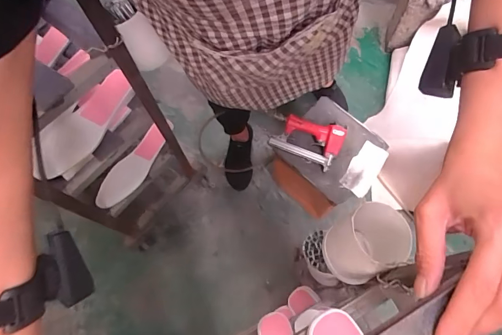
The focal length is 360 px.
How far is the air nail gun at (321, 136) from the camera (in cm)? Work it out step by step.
Endpoints: (270, 136), (330, 165)
True span ≈ 19.1 cm
Span in the image = √((330 − 270)² + (165 − 136)²) = 67 px
Depth = focal length × true span / span in the image = 360 × 19.1 / 67 = 102.6 cm
